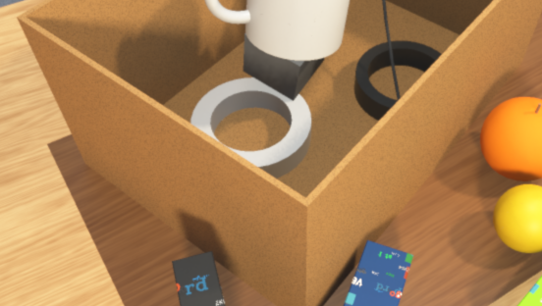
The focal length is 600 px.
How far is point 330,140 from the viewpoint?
57.5cm

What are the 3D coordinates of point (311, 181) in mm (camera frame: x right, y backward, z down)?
(37, -545, 26)

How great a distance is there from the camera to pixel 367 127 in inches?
22.95

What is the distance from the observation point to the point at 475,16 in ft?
2.078

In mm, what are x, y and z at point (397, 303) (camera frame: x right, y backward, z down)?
(91, -423, 108)

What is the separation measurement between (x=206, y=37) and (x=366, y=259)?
0.292m

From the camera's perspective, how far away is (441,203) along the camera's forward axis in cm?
52.8

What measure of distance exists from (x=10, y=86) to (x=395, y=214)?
415mm

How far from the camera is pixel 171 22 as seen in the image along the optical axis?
1.841 feet

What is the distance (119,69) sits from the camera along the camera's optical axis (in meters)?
0.539

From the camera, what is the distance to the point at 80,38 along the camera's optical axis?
1.602 feet

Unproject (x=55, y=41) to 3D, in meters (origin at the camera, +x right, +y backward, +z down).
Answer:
(-0.146, -0.422, -0.076)

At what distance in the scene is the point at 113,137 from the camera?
1.545 feet

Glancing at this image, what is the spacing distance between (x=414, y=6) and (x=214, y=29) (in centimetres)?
23.4

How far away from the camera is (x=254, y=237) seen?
1.347 ft

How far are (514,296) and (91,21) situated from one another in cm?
40.4
